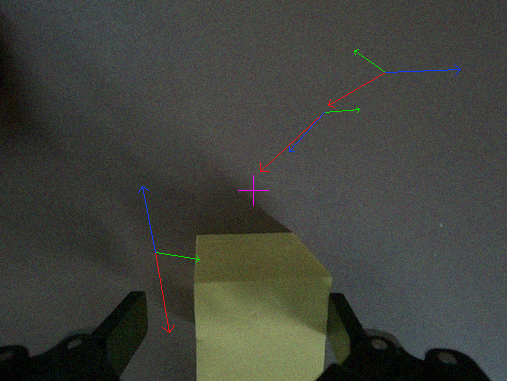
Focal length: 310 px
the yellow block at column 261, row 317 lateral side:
right
